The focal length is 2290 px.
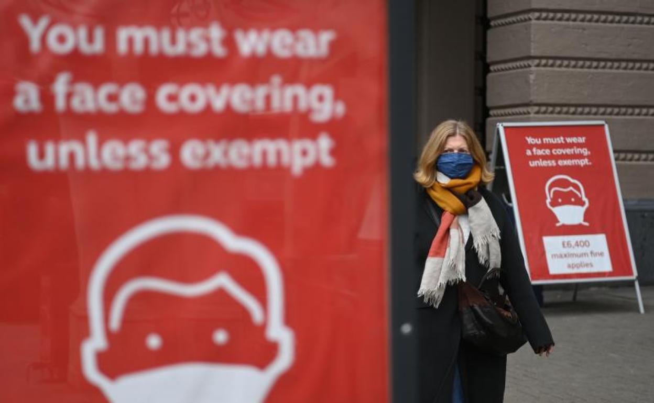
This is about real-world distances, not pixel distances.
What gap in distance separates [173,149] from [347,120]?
0.38 meters

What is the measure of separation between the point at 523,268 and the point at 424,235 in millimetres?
447

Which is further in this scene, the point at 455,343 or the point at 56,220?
the point at 455,343

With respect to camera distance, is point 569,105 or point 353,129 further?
point 569,105

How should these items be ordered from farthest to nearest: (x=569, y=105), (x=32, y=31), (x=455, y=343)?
(x=569, y=105), (x=455, y=343), (x=32, y=31)

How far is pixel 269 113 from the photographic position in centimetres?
443

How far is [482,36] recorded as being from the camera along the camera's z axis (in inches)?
1139

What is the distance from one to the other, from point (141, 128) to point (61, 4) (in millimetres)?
279

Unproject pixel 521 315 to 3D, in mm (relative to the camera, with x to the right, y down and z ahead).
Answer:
(824, 486, 9703)

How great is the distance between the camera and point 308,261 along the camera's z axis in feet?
14.7

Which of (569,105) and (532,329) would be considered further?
(569,105)

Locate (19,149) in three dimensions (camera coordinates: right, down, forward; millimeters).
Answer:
(-574, -96, 4266)

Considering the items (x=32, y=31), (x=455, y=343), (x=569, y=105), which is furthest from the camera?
(x=569, y=105)

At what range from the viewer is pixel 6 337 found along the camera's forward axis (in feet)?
14.0

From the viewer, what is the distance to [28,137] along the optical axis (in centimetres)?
426

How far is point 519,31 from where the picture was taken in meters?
25.1

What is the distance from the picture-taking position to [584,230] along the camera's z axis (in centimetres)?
2030

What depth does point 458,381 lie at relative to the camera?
31.7 feet

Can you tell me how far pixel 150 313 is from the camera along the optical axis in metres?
4.37

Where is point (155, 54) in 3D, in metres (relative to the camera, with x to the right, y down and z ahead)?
(-0.32, -0.28, 4.32)

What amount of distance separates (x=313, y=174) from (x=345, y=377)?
1.36ft

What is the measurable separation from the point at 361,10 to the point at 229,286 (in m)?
0.62

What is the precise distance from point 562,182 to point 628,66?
5.69 m
